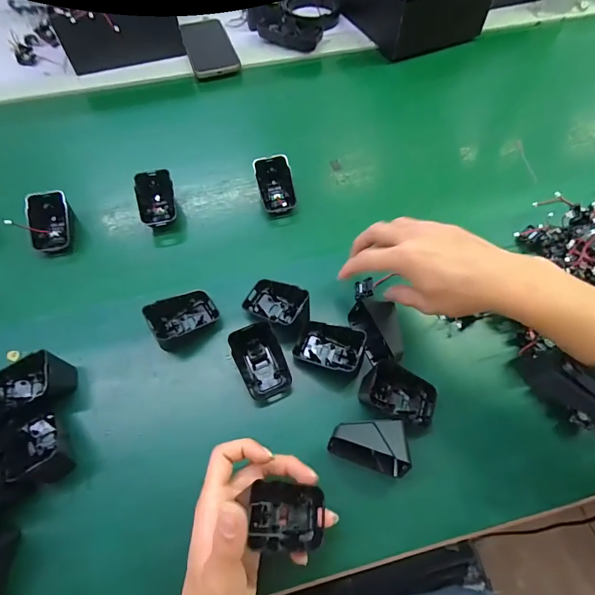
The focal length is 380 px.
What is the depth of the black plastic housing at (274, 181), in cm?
48.2
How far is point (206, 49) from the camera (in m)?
0.628
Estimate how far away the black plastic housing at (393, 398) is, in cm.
36.6
